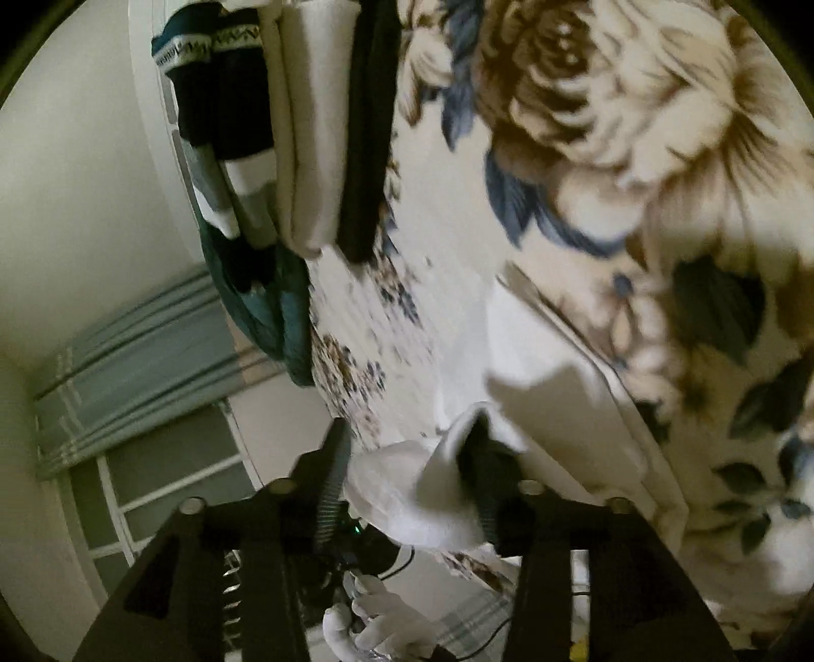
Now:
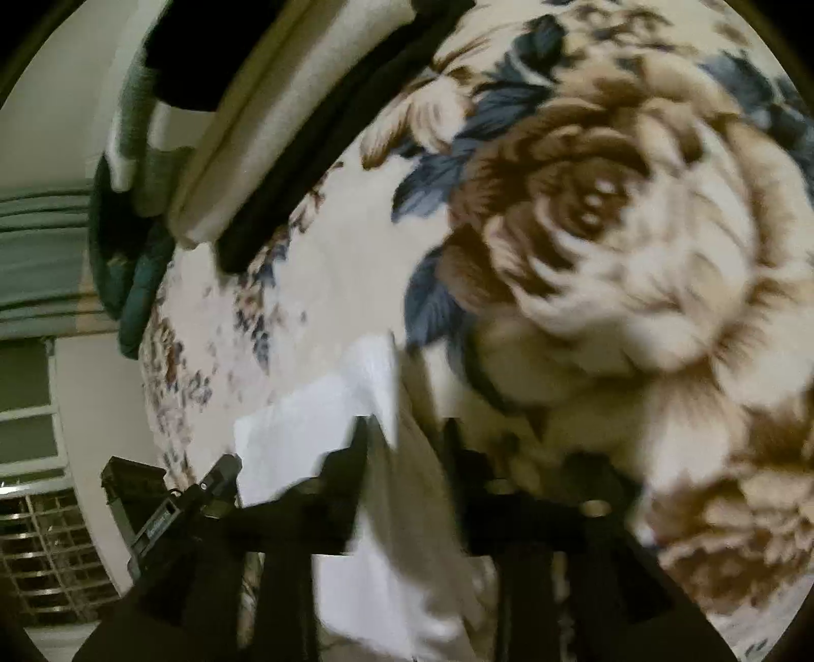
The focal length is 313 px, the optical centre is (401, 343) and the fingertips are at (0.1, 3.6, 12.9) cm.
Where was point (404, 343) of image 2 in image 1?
[507, 239]
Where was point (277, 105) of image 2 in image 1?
[317, 118]
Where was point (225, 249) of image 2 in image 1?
[346, 245]
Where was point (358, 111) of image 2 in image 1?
[380, 90]
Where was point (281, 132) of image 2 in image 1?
[334, 133]
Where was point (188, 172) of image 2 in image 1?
[281, 199]
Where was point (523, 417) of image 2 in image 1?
[623, 253]
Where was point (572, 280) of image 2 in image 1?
[591, 112]
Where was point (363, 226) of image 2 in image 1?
[435, 167]
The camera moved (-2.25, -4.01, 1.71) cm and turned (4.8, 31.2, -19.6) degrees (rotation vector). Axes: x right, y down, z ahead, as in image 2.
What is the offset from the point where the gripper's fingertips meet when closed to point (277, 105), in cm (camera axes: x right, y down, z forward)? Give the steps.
In image 1: (317, 118)
Lens distortion: too large to triangulate
Depth by eye ≈ 14.9 cm
Right of the camera ≈ -8.1 cm
Down from the camera ≈ -15.7 cm
From the fingertips = (right, down, depth) − fingertips = (-8.1, -15.7, 14.9) − (0.1, 3.6, 12.9) = (-8.2, -19.3, 2.0) cm
Between the fingers? no
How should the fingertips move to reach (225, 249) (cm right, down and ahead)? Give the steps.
In image 1: (346, 245)
Lens distortion: too large to triangulate
Depth by eye ≈ 26.4 cm
Right of the camera ≈ -17.3 cm
Down from the camera ≈ -9.3 cm
From the fingertips = (right, down, depth) − fingertips = (-17.3, -9.3, 26.4) − (0.1, 3.6, 12.9) = (-17.4, -12.9, 13.5) cm
Between the fingers? no
